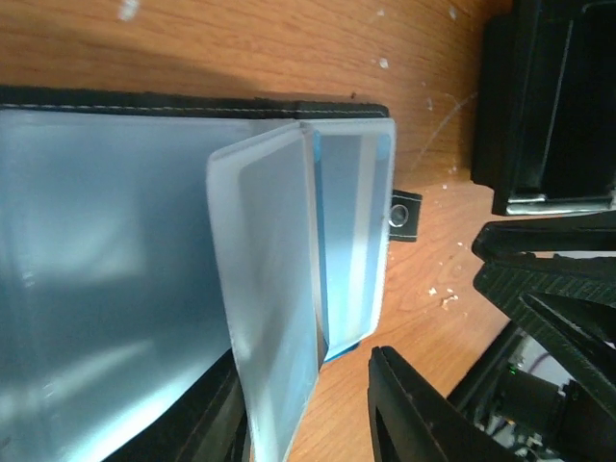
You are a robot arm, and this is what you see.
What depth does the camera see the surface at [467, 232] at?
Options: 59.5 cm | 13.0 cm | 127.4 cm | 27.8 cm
27.8 cm

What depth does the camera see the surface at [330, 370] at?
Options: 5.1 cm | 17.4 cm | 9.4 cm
17.4 cm

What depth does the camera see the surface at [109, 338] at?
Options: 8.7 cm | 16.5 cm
8.7 cm

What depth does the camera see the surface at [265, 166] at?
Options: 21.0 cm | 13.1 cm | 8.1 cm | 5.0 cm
8.1 cm

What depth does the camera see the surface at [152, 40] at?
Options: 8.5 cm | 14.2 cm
8.5 cm

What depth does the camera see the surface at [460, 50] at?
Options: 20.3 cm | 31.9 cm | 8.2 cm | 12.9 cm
20.3 cm

